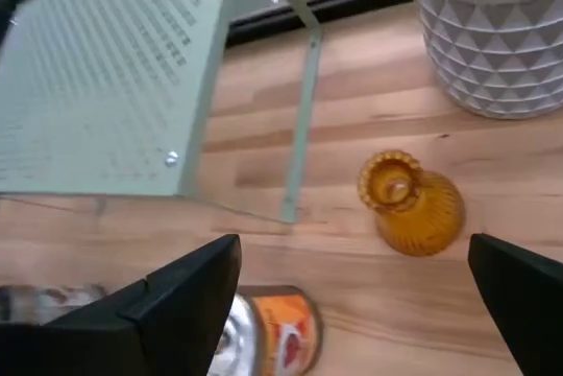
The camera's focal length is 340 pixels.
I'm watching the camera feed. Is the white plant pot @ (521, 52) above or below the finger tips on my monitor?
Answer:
above
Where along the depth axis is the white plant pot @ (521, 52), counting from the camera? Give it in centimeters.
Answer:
18.1
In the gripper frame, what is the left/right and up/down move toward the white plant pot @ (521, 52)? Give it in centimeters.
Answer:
right 9.2, then up 6.0
